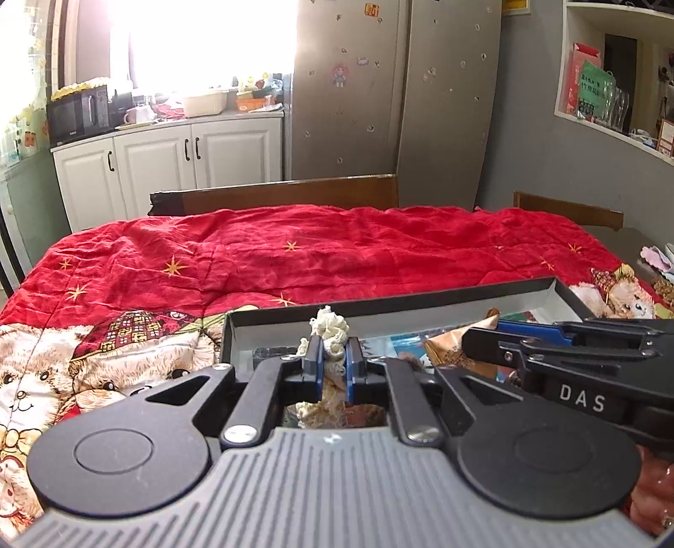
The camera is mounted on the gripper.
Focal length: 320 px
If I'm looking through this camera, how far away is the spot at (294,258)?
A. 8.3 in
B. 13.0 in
B. 13.0 in

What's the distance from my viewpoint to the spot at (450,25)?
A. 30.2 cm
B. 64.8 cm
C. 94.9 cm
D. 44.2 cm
C. 94.9 cm

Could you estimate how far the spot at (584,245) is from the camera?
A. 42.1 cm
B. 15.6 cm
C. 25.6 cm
A. 42.1 cm

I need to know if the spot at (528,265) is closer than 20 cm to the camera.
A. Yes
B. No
B. No

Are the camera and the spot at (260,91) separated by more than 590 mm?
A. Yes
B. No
A. Yes

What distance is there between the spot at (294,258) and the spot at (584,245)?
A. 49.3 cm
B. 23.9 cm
A. 49.3 cm

